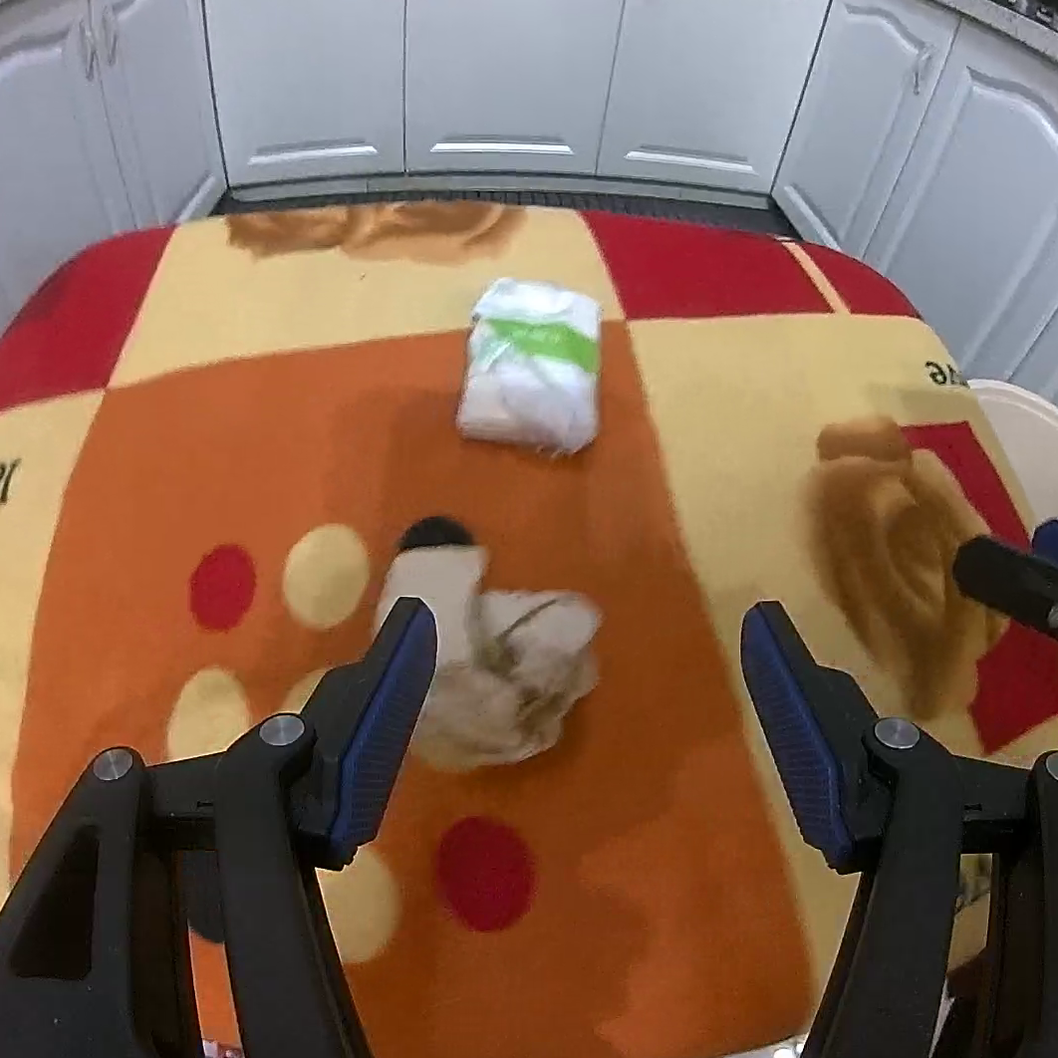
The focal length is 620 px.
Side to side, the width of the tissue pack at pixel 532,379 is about 5.2 centimetres.
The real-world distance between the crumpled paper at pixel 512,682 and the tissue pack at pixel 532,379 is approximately 11.5 centimetres.
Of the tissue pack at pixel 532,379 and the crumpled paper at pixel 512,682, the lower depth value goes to the crumpled paper.
